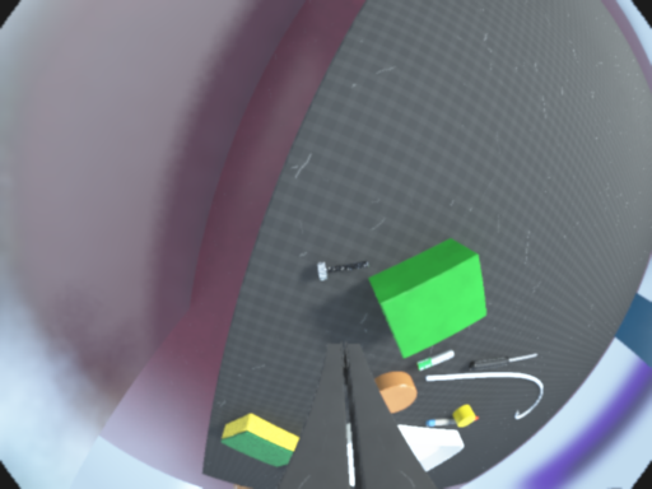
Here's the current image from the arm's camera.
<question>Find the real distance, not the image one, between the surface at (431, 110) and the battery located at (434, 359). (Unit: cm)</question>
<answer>25.3 cm</answer>
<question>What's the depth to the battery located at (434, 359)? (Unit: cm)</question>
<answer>23.4 cm</answer>
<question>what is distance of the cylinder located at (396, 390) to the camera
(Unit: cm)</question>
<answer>22.7 cm</answer>
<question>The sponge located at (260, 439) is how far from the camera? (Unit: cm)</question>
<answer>23.9 cm</answer>
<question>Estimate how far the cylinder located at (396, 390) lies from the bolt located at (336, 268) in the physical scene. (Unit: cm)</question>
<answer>16.1 cm</answer>
